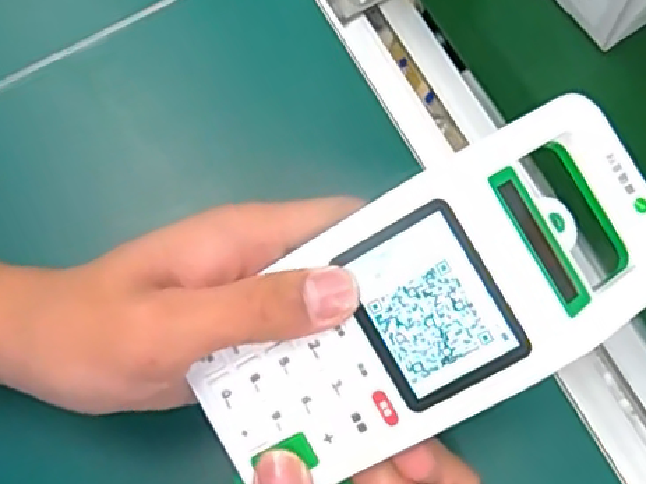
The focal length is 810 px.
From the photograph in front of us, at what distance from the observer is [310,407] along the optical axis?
0.267 m

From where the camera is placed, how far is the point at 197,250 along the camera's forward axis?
262 millimetres

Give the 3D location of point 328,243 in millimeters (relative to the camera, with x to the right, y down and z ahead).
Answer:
(2, 0, 264)

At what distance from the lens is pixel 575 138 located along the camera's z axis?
0.288m

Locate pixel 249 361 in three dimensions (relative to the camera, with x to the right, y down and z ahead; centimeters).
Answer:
(-2.5, 4.0, 27.1)

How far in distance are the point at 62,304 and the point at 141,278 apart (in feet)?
0.096

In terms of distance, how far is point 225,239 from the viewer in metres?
0.265

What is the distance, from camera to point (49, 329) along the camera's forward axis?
0.262m

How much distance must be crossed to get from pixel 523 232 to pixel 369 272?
5.1cm

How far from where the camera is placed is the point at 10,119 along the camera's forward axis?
16.01 inches

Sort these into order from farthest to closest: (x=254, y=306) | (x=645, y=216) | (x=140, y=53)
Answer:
(x=140, y=53) > (x=645, y=216) > (x=254, y=306)

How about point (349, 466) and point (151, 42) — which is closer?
point (349, 466)

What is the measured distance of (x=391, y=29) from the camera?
16.12 inches

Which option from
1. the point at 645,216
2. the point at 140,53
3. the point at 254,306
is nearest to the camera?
the point at 254,306

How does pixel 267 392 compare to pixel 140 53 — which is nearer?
pixel 267 392

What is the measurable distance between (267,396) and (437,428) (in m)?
0.056

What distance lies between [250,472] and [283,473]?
0.017m

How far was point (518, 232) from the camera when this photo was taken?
0.850 ft

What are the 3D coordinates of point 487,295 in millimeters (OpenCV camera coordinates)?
(52, 17, 256)

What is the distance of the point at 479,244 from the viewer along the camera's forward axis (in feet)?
0.839

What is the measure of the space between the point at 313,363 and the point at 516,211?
0.270 ft
